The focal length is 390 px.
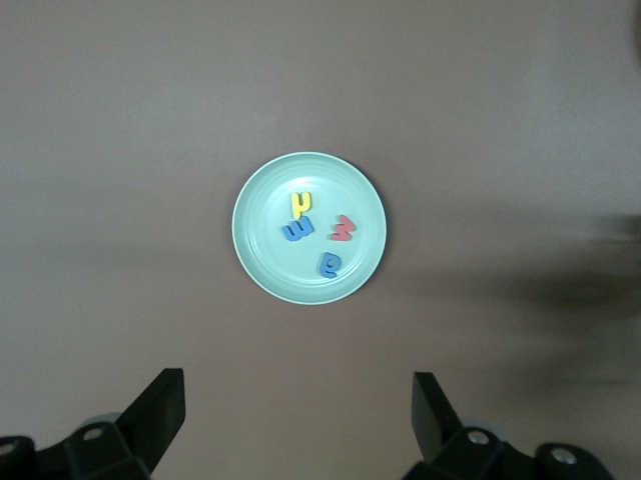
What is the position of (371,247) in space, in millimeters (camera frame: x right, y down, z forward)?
(62, 4, 507)

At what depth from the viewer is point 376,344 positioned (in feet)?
1.804

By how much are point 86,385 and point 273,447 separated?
0.311 metres

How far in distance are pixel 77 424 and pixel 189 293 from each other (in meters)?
0.309

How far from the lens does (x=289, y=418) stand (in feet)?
1.925

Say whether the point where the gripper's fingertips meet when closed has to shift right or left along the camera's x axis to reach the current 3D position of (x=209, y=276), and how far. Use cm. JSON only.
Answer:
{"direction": "left", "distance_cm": 15.2}

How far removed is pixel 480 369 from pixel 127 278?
522 millimetres

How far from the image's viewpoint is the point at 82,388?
60.9cm

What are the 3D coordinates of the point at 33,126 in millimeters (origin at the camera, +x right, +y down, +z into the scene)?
(-400, -163, 530)

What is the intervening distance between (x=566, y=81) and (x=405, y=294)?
32.7cm

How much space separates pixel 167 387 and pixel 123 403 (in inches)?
22.78

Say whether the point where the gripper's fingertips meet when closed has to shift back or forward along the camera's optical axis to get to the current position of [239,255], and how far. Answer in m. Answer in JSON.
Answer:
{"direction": "forward", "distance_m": 0.349}

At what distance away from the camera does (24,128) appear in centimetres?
53.2

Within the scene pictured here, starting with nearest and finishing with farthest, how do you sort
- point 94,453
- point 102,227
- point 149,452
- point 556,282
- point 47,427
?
point 94,453 → point 149,452 → point 556,282 → point 102,227 → point 47,427

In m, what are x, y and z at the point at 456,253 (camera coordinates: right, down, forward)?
(0.175, 0.012, 0.513)

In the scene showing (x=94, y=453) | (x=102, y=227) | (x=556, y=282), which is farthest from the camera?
(x=102, y=227)

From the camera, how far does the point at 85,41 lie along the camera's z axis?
50.1 centimetres

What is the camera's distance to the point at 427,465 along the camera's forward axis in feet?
0.286

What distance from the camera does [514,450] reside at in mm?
107

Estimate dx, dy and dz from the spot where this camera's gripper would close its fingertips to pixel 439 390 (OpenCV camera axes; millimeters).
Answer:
(50, -12, -31)

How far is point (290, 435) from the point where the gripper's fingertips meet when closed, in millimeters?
488

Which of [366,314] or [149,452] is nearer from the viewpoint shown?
[149,452]

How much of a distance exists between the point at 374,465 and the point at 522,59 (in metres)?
0.597

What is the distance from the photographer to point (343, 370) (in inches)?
22.14

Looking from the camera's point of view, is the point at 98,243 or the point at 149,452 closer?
the point at 149,452

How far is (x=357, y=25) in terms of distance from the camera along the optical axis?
46.9 cm
